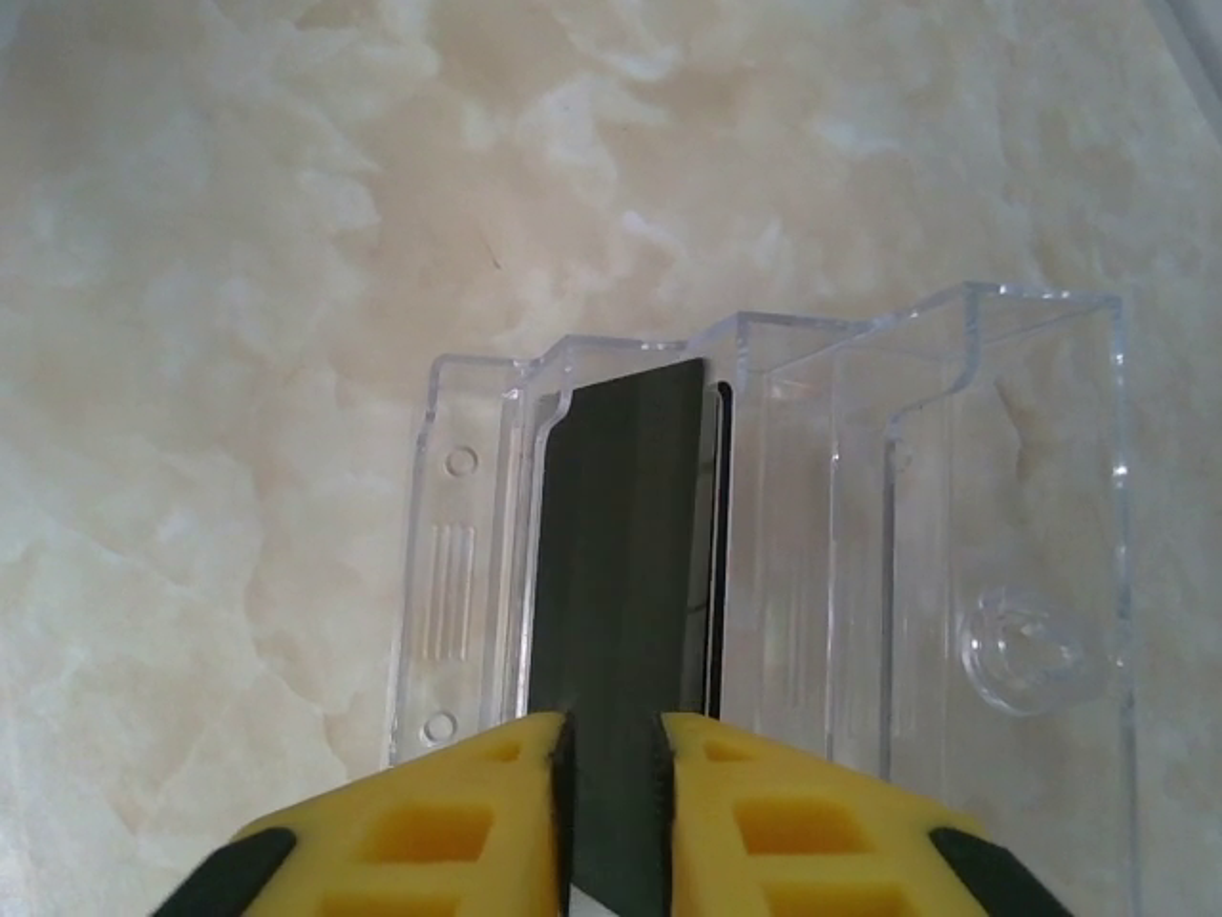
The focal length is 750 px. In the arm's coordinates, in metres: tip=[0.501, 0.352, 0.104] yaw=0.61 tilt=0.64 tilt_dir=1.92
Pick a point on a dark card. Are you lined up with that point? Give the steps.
Dark card: pixel (621, 537)
Where the gripper would land if lowered straight down: (578, 711)
Gap right in the picture ≈ 0.006 m
Gap up in the picture ≈ 0.028 m
Picture right, in the arm's axes = (cos(yaw), sin(yaw)) = (cos(0.61), sin(0.61)) = (0.820, 0.573)
Picture up, in the arm's axes = (-sin(yaw), cos(yaw)) = (-0.573, 0.820)
Move = gap right × picture right + gap up × picture up = 0.006 × (0.820, 0.573) + 0.028 × (-0.573, 0.820) = (-0.011, 0.026) m
Target = tip + move = (0.501, 0.352) + (-0.011, 0.026) = (0.490, 0.378) m
Length of the move = √((-0.011)² + 0.026²) = 0.028 m
Lined up (within 0.02 m)? 0.028 ≥ 0.02, so no
